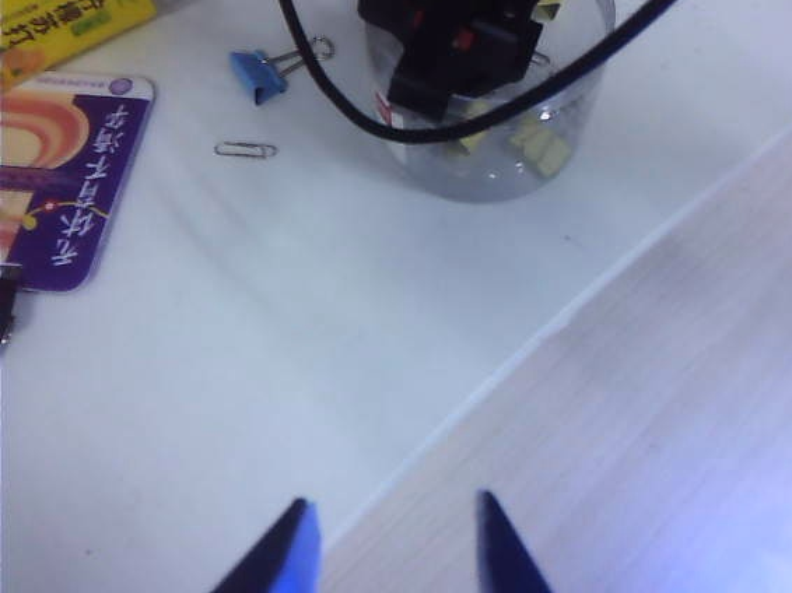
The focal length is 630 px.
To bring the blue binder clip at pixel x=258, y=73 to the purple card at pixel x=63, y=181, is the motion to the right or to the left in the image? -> left
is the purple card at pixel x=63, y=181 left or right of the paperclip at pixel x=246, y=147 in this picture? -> left
